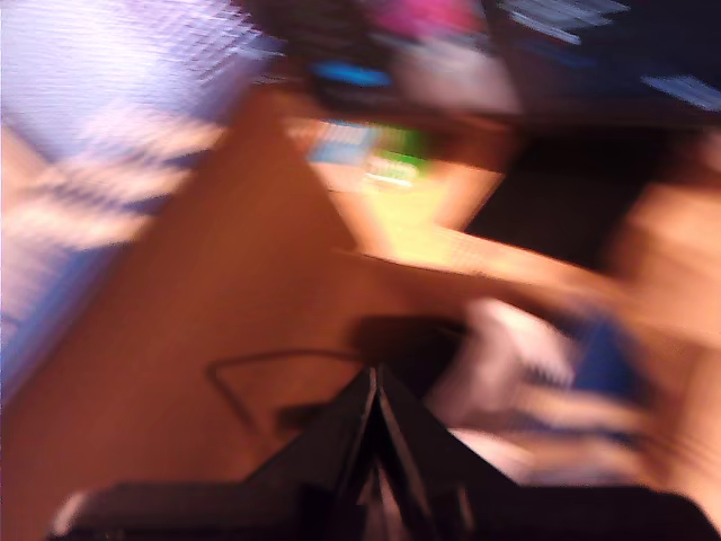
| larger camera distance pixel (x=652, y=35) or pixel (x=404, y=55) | pixel (x=404, y=55) |
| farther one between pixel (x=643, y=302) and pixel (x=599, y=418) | pixel (x=643, y=302) |
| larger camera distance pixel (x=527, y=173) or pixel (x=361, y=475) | pixel (x=527, y=173) |
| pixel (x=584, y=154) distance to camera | 51.3 cm |
